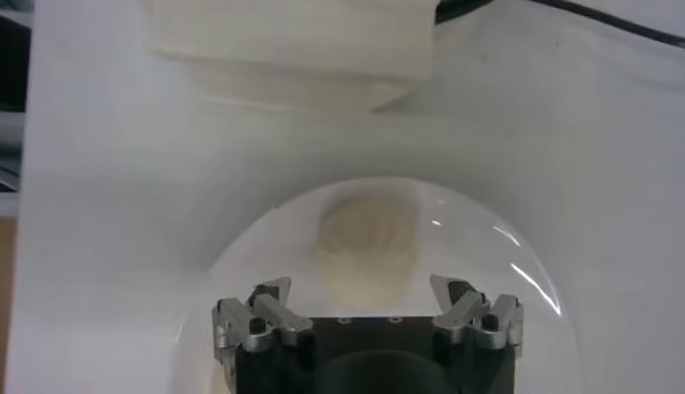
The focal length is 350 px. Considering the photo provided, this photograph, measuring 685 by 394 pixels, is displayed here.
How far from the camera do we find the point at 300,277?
0.930 feet

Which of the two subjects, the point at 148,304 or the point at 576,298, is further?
the point at 576,298

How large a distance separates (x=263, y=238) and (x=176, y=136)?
0.11 m

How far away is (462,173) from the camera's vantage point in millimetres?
312

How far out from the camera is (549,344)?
30.1cm

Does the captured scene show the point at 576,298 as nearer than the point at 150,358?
No

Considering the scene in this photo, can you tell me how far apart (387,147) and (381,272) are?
10.7 cm

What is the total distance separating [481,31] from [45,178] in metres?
0.39

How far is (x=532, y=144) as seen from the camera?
1.059 ft

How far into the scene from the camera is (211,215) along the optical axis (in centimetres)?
28.6

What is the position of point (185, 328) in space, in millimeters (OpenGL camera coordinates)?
(-127, -99, -279)

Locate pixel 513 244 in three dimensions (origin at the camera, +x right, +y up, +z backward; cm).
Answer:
(14.4, -3.5, -30.2)

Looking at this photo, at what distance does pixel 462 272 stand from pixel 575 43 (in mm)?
245

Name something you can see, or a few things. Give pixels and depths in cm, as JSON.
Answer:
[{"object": "baozi", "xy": [367, 240], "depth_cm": 28.8}]

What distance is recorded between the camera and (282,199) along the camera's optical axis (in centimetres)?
29.3

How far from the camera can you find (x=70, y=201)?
276 mm

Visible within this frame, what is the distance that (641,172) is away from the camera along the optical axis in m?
0.34
